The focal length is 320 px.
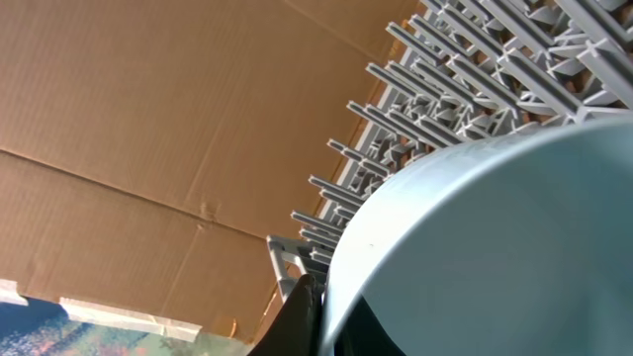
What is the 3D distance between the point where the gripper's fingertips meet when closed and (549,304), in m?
0.098

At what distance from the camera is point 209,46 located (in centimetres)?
49.0

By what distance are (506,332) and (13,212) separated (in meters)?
0.630

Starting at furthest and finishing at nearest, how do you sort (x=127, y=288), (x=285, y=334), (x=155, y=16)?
(x=127, y=288), (x=155, y=16), (x=285, y=334)

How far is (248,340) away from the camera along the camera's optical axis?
0.638m

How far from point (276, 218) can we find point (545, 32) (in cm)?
46.4

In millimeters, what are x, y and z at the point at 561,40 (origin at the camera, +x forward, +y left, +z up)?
(259, -197, 113)

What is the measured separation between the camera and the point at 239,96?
20.54 inches

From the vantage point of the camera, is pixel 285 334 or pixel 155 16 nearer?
pixel 285 334

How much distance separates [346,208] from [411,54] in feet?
0.778

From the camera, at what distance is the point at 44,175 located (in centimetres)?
47.0

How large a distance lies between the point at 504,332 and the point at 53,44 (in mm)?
587

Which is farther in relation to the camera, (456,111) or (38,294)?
(38,294)

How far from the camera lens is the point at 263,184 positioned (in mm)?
569

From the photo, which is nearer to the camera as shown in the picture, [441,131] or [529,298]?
[529,298]

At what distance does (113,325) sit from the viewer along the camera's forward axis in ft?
1.829

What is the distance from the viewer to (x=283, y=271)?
14.76 inches

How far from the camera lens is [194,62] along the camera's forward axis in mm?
490

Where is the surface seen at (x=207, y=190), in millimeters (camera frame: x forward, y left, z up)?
(543, 189, -20)

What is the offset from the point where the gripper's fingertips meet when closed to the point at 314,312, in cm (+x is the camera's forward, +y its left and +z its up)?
(-2.1, 0.0, 0.3)

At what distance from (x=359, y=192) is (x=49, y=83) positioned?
1.505 ft

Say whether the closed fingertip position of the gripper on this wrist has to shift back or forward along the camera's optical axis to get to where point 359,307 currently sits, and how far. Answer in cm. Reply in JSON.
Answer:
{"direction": "back", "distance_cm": 2.5}

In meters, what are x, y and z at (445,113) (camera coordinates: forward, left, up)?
(0.347, -0.137, 0.071)

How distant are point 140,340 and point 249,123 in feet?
1.449

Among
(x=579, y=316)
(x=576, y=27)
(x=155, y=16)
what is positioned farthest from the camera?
(x=155, y=16)

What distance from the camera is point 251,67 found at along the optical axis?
517 millimetres

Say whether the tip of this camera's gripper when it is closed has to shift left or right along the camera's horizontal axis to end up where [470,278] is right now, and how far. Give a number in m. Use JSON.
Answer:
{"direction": "right", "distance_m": 0.060}
